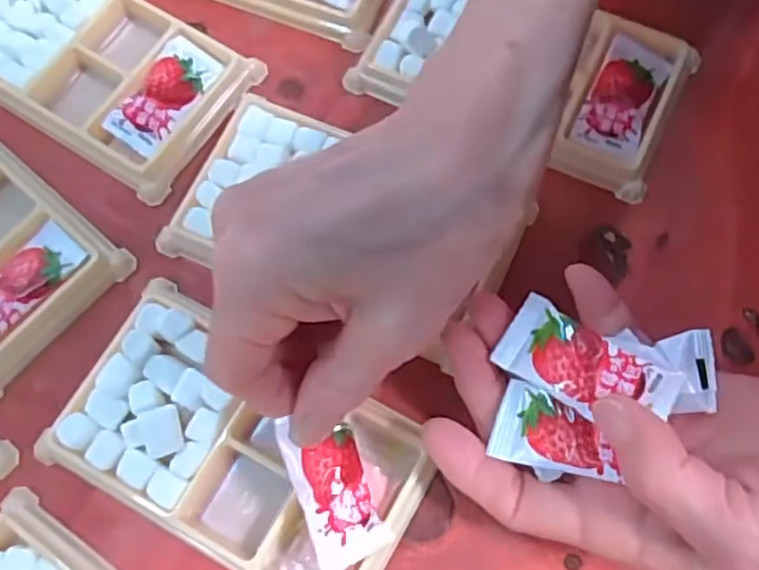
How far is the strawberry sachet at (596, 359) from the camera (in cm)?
21.4
